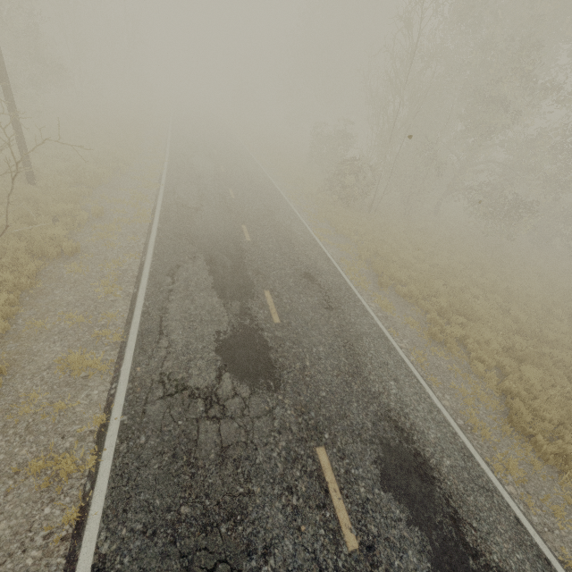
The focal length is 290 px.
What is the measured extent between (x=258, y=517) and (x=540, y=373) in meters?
9.41

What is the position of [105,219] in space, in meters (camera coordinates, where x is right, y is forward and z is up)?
(-7.06, 11.22, 2.61)

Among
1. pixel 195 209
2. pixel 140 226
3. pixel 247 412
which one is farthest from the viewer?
pixel 195 209

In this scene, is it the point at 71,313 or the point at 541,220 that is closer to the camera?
the point at 71,313

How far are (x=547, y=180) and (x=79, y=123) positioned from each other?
33078 mm

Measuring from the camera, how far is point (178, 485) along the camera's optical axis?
4523mm

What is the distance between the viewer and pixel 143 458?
4750 mm

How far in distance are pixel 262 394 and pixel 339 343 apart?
2869 mm

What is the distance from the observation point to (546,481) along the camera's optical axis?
6359 millimetres

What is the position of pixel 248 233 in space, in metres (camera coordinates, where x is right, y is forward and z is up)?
(-1.66, 12.47, 2.28)

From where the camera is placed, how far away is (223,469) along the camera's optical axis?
4.83m

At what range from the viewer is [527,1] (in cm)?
1534

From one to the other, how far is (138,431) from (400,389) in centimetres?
597

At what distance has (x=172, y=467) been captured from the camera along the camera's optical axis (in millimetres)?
4707

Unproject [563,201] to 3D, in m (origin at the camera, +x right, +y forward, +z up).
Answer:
(20.98, 21.62, 6.39)

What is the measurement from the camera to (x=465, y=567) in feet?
14.7

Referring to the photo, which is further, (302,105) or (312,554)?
(302,105)

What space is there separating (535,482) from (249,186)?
1784 cm

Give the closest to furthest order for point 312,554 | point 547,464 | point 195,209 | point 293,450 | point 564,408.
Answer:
point 312,554 < point 293,450 < point 547,464 < point 564,408 < point 195,209

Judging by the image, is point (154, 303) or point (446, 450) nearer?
point (446, 450)

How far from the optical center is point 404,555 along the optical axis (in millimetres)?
4422

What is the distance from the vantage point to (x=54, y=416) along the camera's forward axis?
5.13 meters
